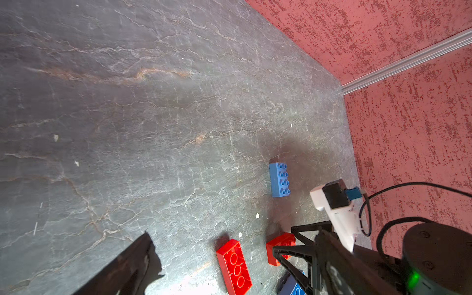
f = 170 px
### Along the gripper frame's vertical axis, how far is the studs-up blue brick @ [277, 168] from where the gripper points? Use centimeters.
10.2 cm down

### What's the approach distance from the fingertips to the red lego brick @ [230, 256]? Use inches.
3.1 in

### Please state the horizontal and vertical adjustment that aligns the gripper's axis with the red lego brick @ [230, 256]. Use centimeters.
0.6 cm to the left, 14.6 cm down

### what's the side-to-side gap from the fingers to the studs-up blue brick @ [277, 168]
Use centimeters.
8.8 cm to the right

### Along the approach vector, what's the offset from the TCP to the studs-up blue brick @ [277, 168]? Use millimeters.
219 mm

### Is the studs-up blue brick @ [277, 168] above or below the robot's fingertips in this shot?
above

